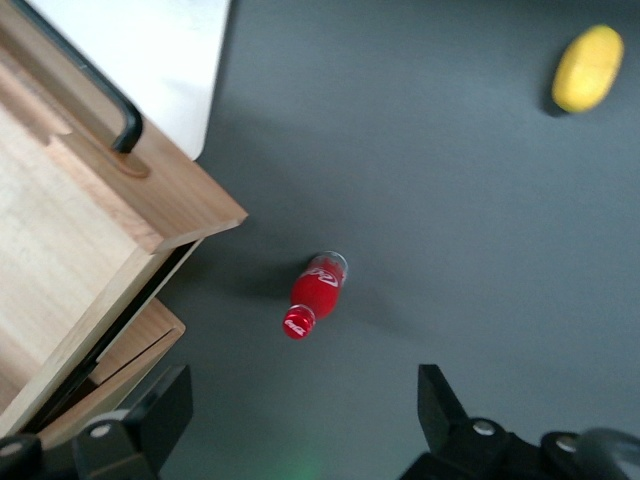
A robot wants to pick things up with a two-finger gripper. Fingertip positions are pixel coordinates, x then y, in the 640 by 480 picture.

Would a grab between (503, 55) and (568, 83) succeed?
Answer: No

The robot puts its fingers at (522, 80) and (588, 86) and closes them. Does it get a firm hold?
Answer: No

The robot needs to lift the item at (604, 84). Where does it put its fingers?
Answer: [[541, 88], [625, 52]]

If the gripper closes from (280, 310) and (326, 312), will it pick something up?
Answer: Yes

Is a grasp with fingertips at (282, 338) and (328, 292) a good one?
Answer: Yes

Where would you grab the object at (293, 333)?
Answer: [[281, 302], [324, 324]]

